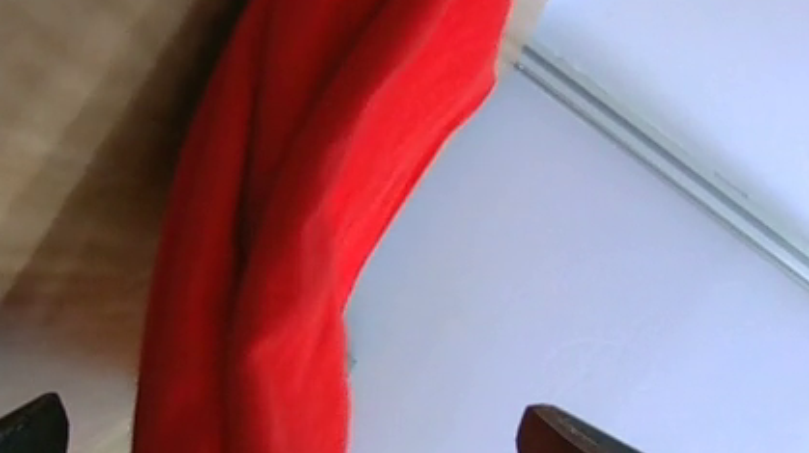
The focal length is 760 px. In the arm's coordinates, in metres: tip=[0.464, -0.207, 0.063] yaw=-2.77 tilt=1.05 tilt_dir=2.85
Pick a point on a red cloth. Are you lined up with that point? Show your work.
Red cloth: pixel (362, 51)
Going straight down, the gripper lands at: (297, 407)
Offset right in the picture ~ 0.050 m
Offset up in the picture ~ 0.040 m
Picture right, in the arm's axes = (cos(yaw), sin(yaw)) = (cos(-2.77), sin(-2.77)) = (-0.932, -0.363)
Picture up, in the arm's axes = (-sin(yaw), cos(yaw)) = (0.363, -0.932)
Move = offset right * picture right + offset up * picture up = 0.050 * (-0.932, -0.363) + 0.040 * (0.363, -0.932) = (-0.032, -0.055) m
New position = tip + move = (0.464, -0.207) + (-0.032, -0.055) = (0.432, -0.262) m
Length of the move = sqrt((-0.032)**2 + (-0.055)**2) = 0.064 m
Lined up (within 0.02 m)? 0.064 >= 0.02, so no
